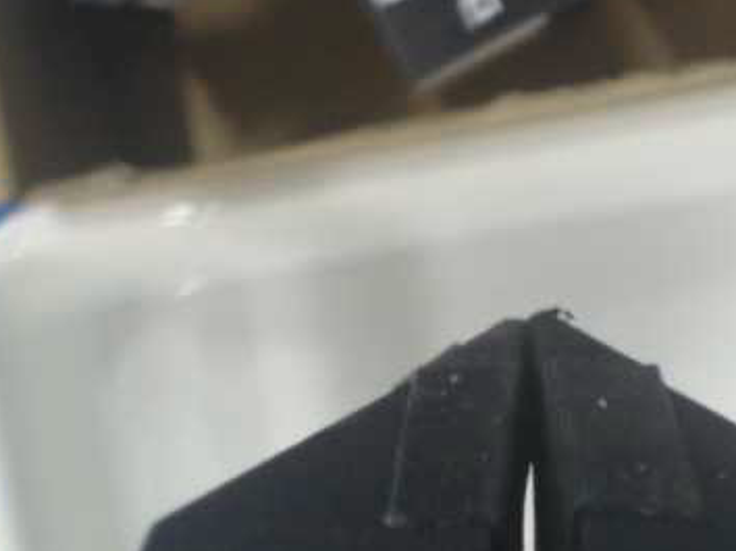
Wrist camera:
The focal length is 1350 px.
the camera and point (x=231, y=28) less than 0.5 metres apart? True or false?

True.

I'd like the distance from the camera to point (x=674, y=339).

349 millimetres.

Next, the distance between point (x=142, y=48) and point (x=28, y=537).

132 millimetres.

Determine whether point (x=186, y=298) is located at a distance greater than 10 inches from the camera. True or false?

True.

